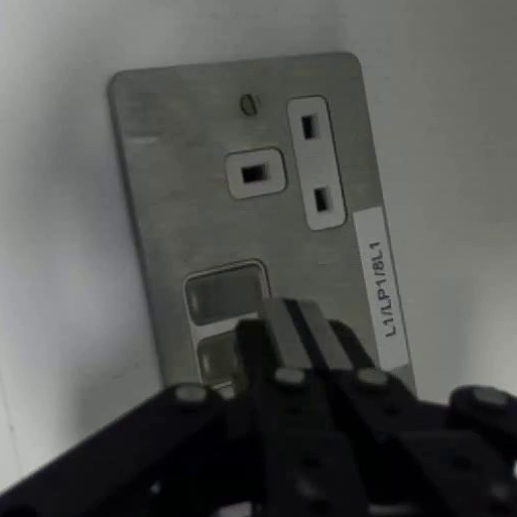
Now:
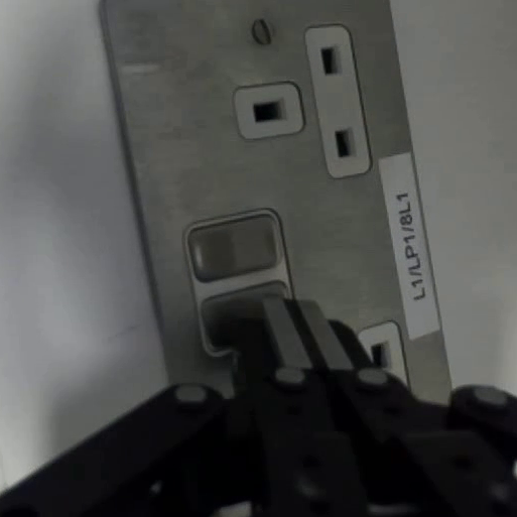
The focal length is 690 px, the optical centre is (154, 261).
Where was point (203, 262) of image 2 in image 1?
[198, 308]
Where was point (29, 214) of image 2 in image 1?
[48, 269]
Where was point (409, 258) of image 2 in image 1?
[381, 300]
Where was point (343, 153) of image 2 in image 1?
[321, 208]
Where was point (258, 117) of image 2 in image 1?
[246, 179]
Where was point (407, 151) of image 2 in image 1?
[379, 205]
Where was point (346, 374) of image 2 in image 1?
on the gripper
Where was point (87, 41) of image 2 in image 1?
[97, 118]
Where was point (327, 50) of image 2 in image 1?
[306, 118]
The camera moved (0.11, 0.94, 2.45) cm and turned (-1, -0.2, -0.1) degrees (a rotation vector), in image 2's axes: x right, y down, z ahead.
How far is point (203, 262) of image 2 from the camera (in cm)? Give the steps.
In image 1: (198, 308)
Lens distortion: small
Without the rotation = (198, 308) rotated by (1, 0.2, 0.1) degrees = (200, 296)
Shift in y = 296 - 262 = 34 px
Pixels from centre = 296 - 261 = 35 px
Depth = (focal length * move down - pixels from centre * move ahead) / shift = (690 * 0.94 - 35 * 2.45) / 34 = (648.6 - 85.75) / 34 = 562.85 / 34 = 16.6 cm
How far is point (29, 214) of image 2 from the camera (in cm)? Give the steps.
In image 1: (48, 269)
Lens distortion: small
Without the rotation = (48, 269) rotated by (1, 0.2, 0.1) degrees = (50, 257)
Shift in y = 257 - 214 = 43 px
Pixels from centre = 257 - 261 = -4 px
Depth = (focal length * move down - pixels from centre * move ahead) / shift = (690 * 0.94 - (-4) * 2.45) / 43 = (648.6 - (-9.8)) / 43 = 658.4 / 43 = 15.3 cm
